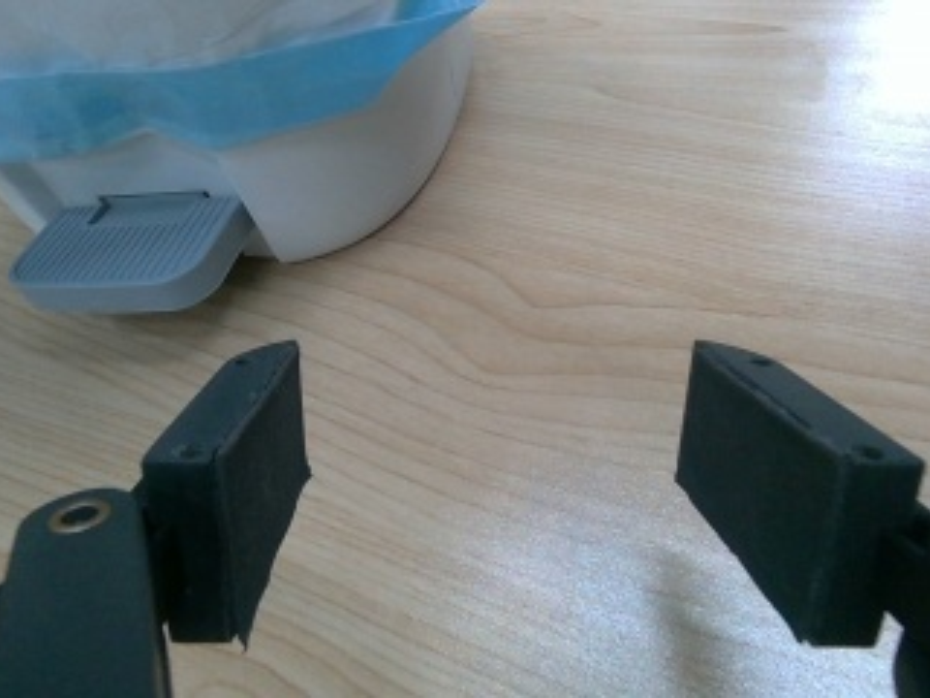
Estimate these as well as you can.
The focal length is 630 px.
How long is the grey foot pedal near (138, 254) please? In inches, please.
about 2.7in
